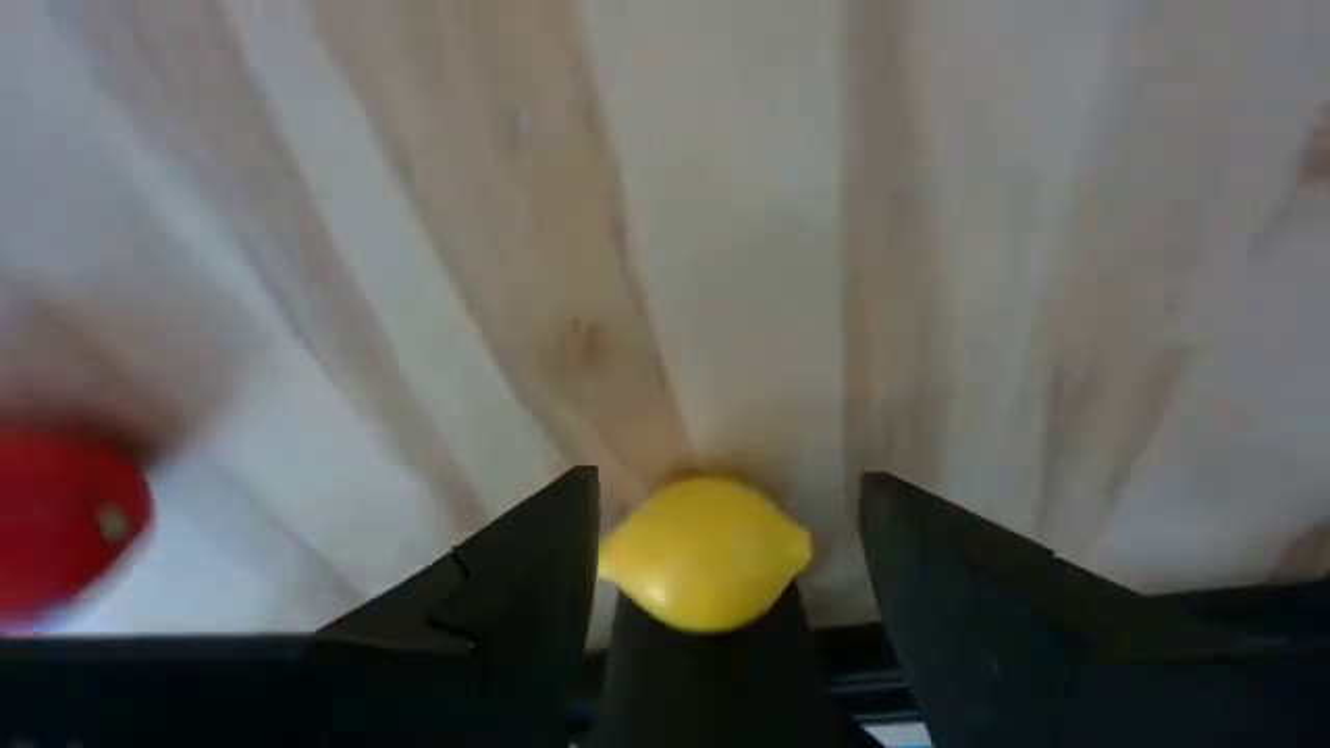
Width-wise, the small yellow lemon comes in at 47 mm.
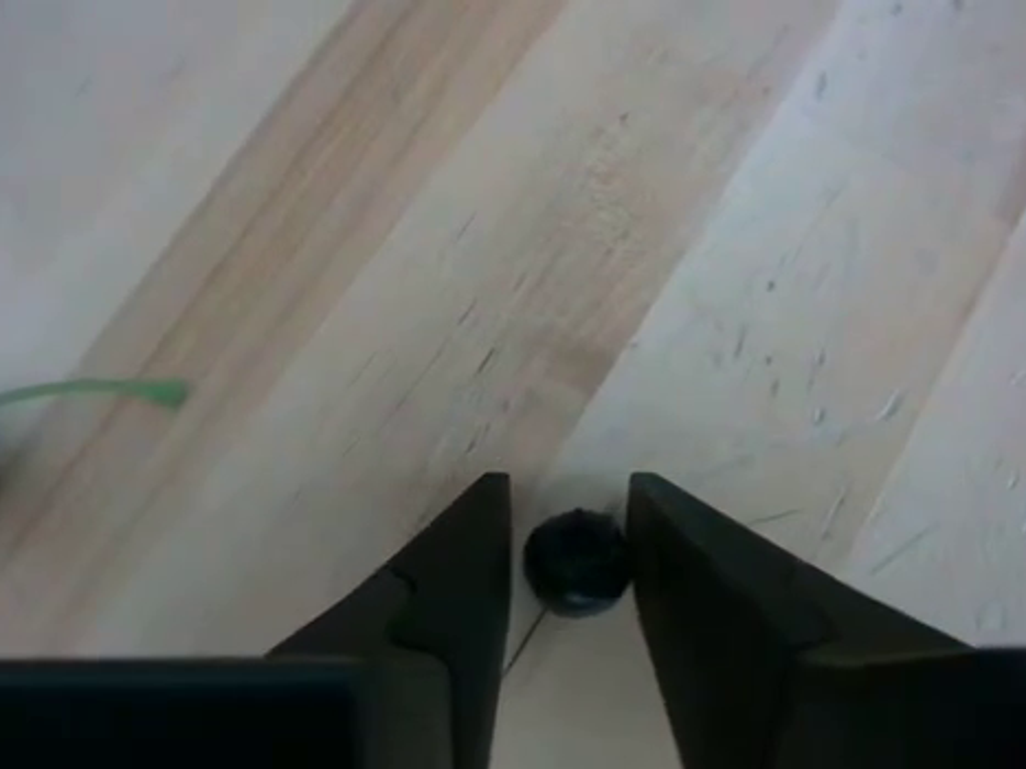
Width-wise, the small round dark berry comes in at 15 mm.
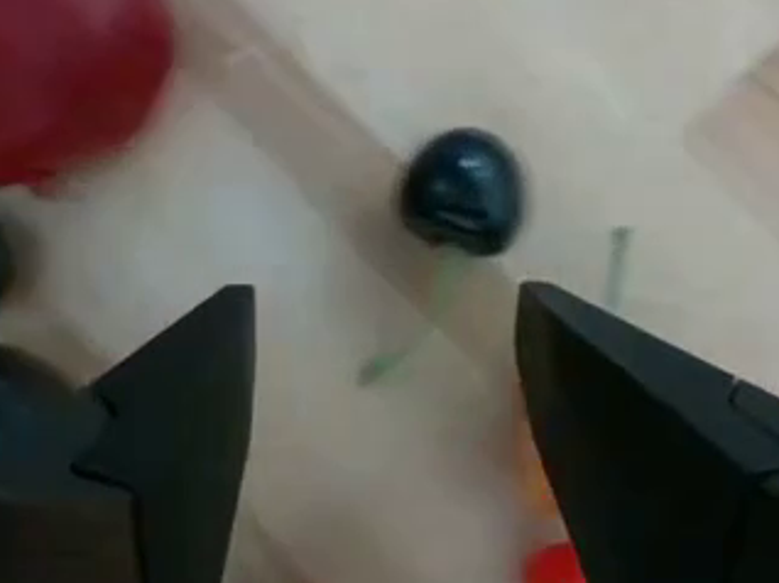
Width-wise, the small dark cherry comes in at 23 mm.
